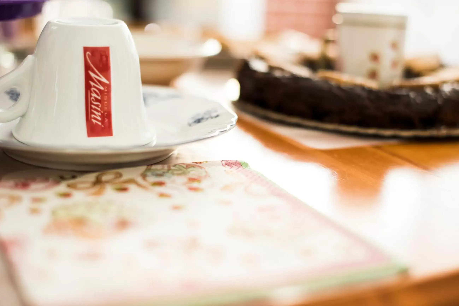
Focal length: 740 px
How far is the white ceramic dish at 170,55 to the white espresso cup at 371,41?
A. 0.168 m B. 0.285 m C. 0.099 m
-> A
I'd like to know which is nearer the camera: point 412,252 or point 455,133.
A. point 412,252 B. point 455,133
-> A
What's the camera depth reading for the white espresso cup at 371,41?
A. 0.305 m B. 1.176 m C. 0.599 m D. 2.306 m
-> C
Which is more close to camera, the white ceramic dish at 170,55 or point 28,245?
A. point 28,245 B. the white ceramic dish at 170,55
-> A
What's the depth to point 140,224?
A. 0.745 m B. 0.391 m
-> B
